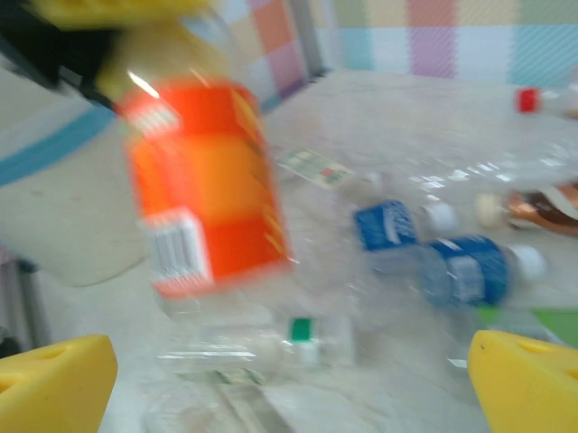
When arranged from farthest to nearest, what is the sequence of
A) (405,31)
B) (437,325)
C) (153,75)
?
(405,31), (437,325), (153,75)

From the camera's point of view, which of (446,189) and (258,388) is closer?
(258,388)

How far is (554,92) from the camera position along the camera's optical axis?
1.398 ft

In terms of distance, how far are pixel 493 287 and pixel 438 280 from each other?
42 millimetres

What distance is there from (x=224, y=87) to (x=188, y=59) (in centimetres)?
6.4

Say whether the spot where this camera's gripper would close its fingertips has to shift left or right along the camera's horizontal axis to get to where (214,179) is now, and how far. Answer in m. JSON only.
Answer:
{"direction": "left", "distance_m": 0.026}

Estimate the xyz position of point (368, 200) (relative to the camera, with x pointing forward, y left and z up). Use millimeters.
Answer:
(392, -93, 19)

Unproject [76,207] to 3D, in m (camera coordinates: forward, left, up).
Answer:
(0.406, 0.240, 0.012)

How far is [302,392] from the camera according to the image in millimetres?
293

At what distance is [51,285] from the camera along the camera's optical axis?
1.684 ft

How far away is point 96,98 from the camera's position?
0.181m

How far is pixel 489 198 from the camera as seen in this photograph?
1.121ft

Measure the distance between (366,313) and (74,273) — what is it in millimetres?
379

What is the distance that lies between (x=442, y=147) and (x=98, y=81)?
421 millimetres

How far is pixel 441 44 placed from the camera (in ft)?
1.930

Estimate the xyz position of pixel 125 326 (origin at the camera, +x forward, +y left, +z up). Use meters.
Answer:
(0.409, 0.185, -0.126)

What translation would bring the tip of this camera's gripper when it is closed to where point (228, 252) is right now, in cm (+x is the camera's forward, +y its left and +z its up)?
(3.0, 2.1, 2.3)

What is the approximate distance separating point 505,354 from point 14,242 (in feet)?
1.685

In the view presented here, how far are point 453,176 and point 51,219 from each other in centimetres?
47.3

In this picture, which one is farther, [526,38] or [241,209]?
[526,38]

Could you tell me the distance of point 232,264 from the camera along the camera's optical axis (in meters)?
0.123

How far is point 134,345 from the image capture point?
38.3 centimetres

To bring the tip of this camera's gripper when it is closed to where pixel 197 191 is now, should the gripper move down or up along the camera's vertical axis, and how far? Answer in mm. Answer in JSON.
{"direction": "up", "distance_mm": 44}

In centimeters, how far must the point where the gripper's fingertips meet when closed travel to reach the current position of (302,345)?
19.5

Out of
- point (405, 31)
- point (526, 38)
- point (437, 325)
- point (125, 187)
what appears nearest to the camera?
point (437, 325)

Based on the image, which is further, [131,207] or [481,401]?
[131,207]

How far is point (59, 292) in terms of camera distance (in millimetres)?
495
